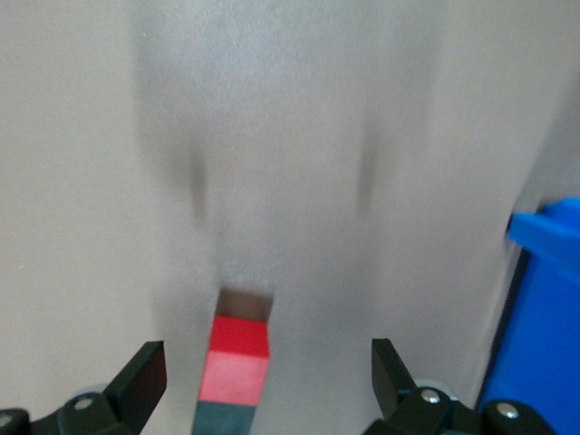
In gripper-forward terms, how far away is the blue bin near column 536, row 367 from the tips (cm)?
3.9 cm
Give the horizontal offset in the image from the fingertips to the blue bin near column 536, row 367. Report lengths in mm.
Right: 158 mm
